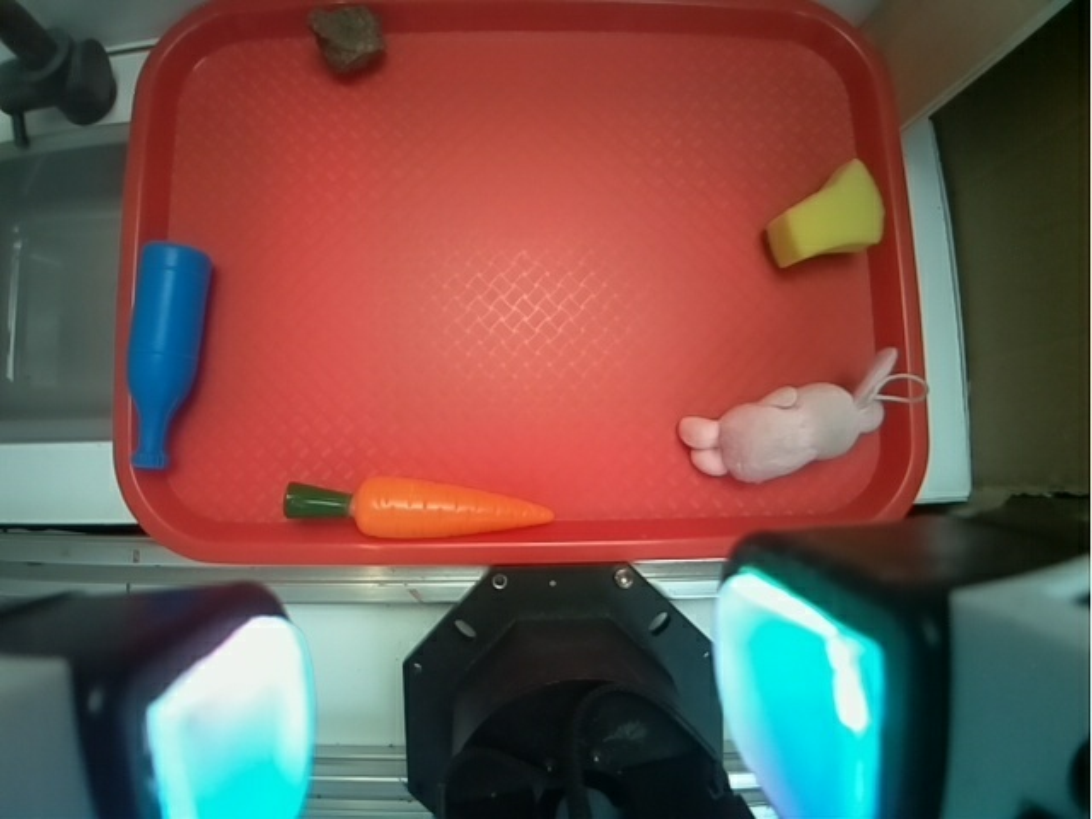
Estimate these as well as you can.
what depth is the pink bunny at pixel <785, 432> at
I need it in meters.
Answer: It's roughly 0.252 m from the lens.
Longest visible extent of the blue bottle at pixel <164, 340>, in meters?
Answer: Somewhere around 0.109 m.
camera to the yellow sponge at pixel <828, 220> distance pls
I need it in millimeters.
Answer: It's about 268 mm away.
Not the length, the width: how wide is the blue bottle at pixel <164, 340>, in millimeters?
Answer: 31 mm wide.
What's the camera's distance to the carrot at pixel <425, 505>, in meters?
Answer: Close to 0.264 m.
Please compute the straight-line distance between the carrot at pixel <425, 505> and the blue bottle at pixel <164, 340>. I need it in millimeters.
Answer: The distance is about 146 mm.
